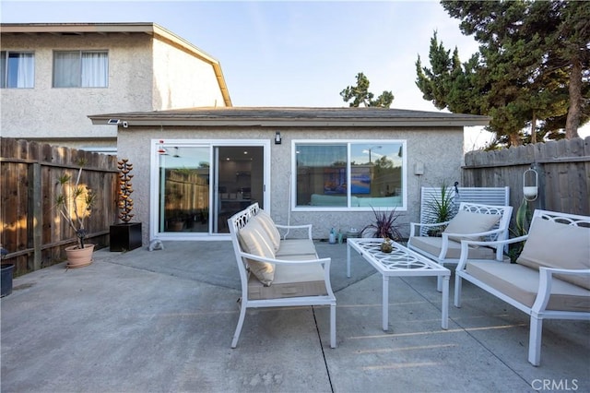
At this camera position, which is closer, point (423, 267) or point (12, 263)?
point (423, 267)

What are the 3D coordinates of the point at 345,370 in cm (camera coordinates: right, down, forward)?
(35, 120, 174)

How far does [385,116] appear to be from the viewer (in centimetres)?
562

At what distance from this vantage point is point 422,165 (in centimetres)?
574

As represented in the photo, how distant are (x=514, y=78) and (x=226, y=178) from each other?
11.1 metres

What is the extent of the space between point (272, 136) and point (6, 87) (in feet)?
29.8

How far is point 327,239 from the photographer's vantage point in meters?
5.84

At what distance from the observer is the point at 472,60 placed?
1016 centimetres

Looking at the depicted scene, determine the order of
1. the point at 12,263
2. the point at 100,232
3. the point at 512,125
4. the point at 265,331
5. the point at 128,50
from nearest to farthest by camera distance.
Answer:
the point at 265,331
the point at 12,263
the point at 100,232
the point at 128,50
the point at 512,125

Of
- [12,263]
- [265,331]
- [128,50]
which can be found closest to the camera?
[265,331]

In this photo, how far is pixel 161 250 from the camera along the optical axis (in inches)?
199

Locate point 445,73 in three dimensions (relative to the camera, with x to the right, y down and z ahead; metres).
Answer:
(6.62, -5.40, 11.06)

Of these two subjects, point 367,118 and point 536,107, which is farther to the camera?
point 536,107

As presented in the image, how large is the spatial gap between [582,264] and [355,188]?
158 inches

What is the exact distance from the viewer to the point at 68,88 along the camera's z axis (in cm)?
799

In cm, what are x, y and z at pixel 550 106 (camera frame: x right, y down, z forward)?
(968, -340, 954)

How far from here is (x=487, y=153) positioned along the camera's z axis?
517 cm

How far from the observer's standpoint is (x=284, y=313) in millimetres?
2562

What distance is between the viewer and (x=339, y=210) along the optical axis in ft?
19.2

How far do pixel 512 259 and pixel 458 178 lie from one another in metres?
2.46

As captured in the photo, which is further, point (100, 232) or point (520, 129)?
point (520, 129)

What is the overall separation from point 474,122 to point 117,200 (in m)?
8.19

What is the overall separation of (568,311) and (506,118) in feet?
36.3
